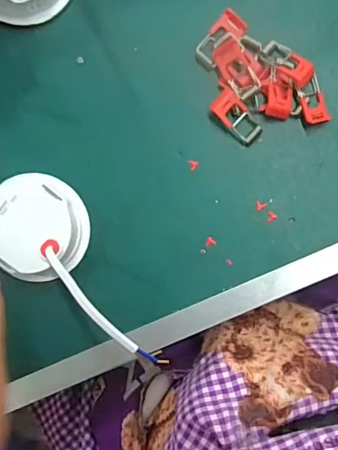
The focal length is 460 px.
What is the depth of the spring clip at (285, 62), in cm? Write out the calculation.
Edge pixels: (262, 51), (312, 79)
True size ≈ 3.8 cm
Apparent size = √((312 − 262)² + (79 − 51)²) = 57 px
Distance = focal length × true size ÷ apparent size = 460 × 3.8 ÷ 57 = 30.7 cm
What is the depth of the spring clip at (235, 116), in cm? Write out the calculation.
Edge pixels: (216, 98), (258, 137)
True size ≈ 3.9 cm
Apparent size = √((258 − 216)² + (137 − 98)²) = 57 px
Distance = focal length × true size ÷ apparent size = 460 × 3.9 ÷ 57 = 31.5 cm
